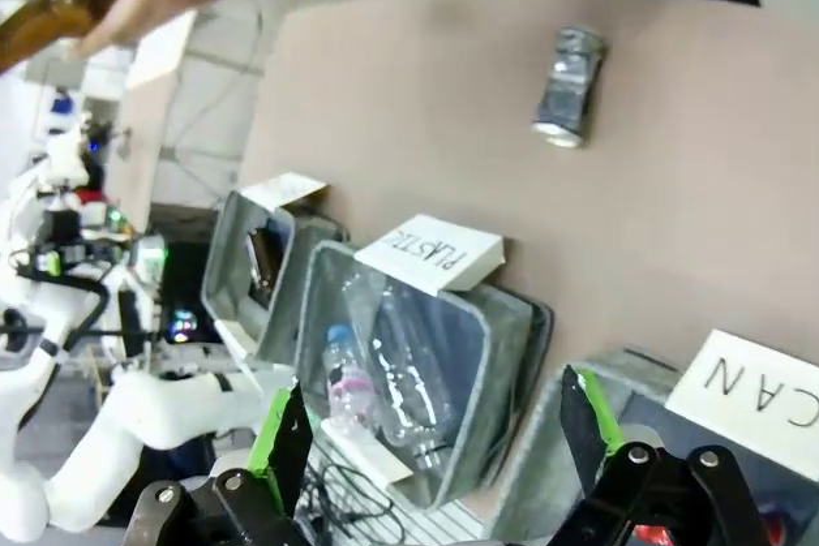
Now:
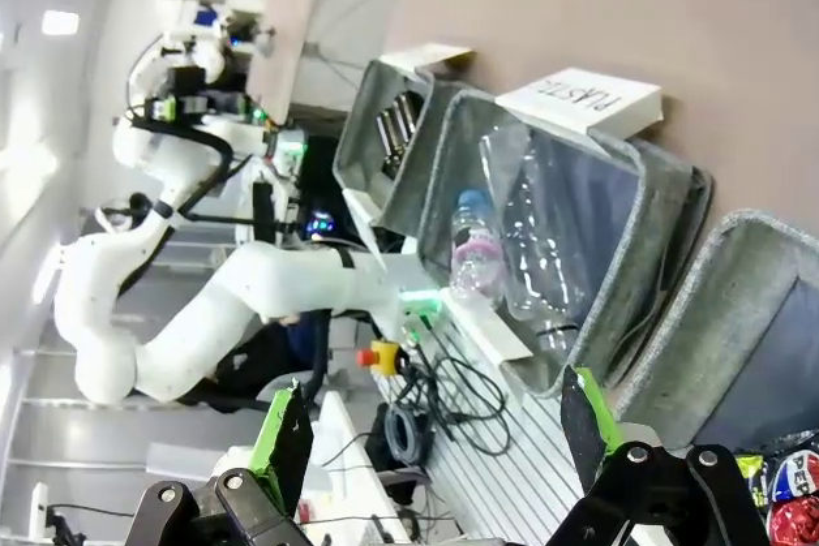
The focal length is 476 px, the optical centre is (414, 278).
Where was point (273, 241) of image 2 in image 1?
[143, 352]
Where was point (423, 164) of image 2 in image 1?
[291, 302]
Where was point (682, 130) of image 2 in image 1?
[523, 269]
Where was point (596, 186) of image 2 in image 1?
[450, 321]
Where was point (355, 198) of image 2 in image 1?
[227, 330]
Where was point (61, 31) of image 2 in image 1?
out of view
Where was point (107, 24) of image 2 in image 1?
out of view
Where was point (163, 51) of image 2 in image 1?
[39, 194]
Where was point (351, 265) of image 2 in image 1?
[229, 388]
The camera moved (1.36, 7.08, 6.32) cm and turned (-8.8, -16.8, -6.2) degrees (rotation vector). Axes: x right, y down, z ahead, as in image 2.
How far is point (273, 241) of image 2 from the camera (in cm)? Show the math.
Match in image 1: (143, 352)
Lens distortion: too large to triangulate
Depth ≈ 185.3 cm
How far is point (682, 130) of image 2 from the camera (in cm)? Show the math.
Match in image 1: (523, 269)
Lens distortion: too large to triangulate
Depth ≈ 36.0 cm
